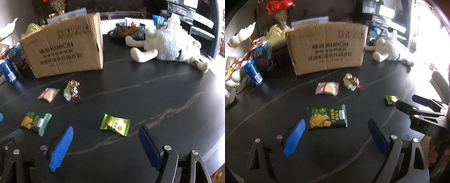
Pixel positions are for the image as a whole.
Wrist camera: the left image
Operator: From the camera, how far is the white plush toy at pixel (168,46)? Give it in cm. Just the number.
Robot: 27.6
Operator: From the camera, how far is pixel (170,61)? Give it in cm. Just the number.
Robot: 32.0
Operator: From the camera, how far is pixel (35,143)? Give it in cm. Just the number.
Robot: 15.2
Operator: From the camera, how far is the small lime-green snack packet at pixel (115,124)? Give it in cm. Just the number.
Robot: 17.0
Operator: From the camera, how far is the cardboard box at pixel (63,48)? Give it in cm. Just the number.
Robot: 22.7
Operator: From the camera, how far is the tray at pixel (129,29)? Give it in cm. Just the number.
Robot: 39.4
